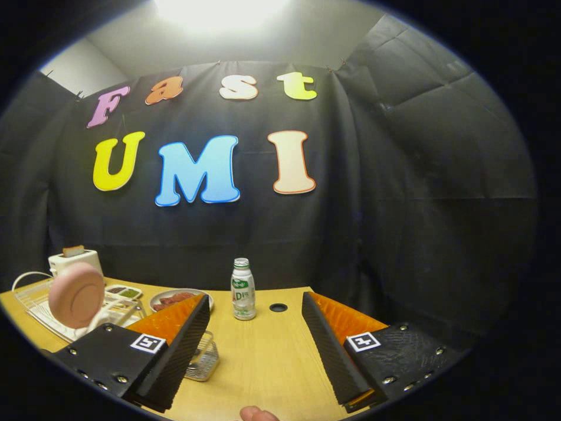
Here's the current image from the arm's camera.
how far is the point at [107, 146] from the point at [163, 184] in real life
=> It's about 45.7 cm.
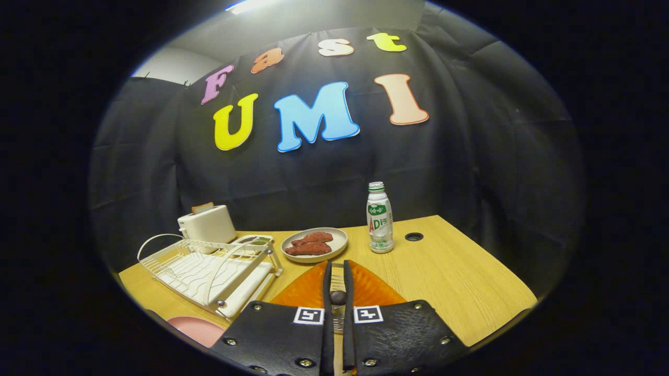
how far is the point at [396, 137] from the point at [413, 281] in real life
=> It's about 54.8 cm.
